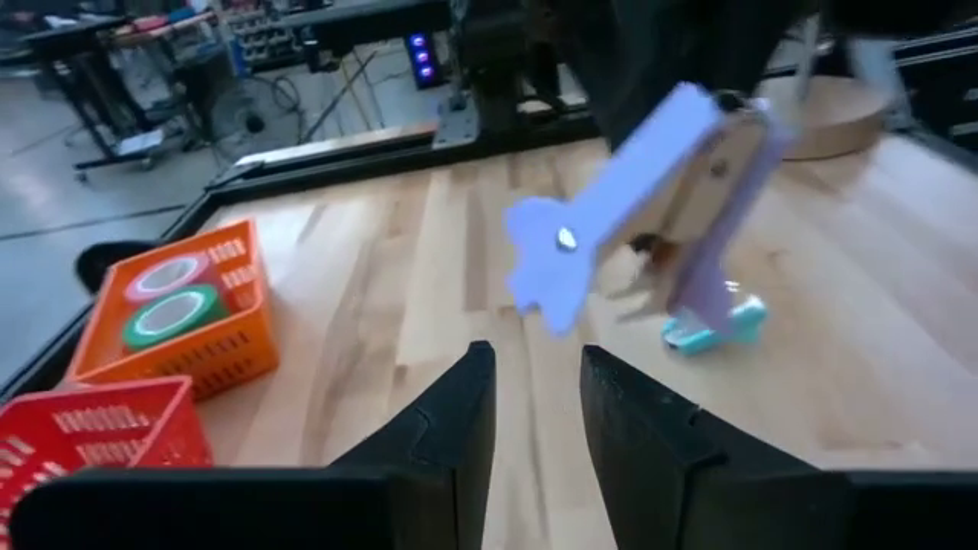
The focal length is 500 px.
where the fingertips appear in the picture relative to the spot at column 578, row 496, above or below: above
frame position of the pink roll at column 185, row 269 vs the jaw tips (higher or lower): higher
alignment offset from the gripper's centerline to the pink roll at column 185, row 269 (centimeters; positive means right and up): [-26.2, -7.3]
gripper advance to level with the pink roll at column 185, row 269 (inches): 11.1
